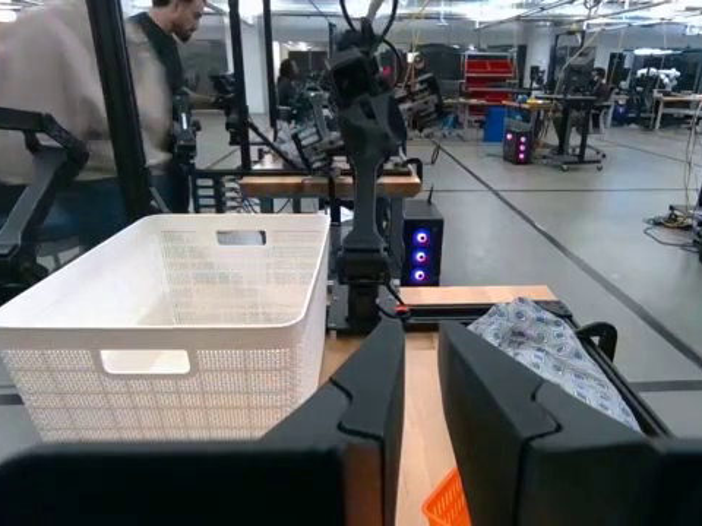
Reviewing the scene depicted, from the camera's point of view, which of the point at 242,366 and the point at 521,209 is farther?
the point at 521,209

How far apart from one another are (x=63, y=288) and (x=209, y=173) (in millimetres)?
1585

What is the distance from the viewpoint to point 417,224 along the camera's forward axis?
2571 millimetres

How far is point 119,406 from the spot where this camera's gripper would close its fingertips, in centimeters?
45.2

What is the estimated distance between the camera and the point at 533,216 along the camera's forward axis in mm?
4017

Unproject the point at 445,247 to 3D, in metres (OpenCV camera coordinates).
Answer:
(0.695, -0.114, 3.436)

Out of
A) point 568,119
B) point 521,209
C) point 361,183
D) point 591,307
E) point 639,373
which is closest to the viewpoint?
point 361,183

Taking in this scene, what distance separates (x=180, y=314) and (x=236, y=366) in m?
0.395

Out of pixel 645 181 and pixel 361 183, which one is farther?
pixel 645 181

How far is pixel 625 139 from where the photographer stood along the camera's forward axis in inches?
261.88

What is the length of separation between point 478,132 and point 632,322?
4.883m

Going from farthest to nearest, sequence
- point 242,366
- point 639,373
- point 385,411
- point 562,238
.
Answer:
1. point 562,238
2. point 639,373
3. point 242,366
4. point 385,411

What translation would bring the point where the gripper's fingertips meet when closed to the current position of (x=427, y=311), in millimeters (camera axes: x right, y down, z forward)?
(126, 73, 767)

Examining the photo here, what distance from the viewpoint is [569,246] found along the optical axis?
3.427 m

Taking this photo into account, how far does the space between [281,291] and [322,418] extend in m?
0.738

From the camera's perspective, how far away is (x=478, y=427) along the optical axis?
0.255ft

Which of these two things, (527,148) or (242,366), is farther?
(527,148)

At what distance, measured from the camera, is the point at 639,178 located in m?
5.114

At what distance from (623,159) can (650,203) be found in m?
1.854

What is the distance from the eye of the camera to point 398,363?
8.2 centimetres

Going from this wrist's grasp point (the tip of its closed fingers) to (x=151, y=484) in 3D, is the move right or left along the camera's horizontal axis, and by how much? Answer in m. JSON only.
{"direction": "left", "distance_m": 0.032}

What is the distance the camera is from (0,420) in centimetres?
185.8

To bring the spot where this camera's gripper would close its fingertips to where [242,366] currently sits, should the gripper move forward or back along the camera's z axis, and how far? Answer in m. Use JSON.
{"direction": "forward", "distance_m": 0.338}

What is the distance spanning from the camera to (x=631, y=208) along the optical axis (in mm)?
4225

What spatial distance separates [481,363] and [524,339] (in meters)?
0.651

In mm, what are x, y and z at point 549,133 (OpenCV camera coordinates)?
(2659, -1736, 6164)

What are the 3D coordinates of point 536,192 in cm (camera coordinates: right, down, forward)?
(189.0, -72.4, 471.0)
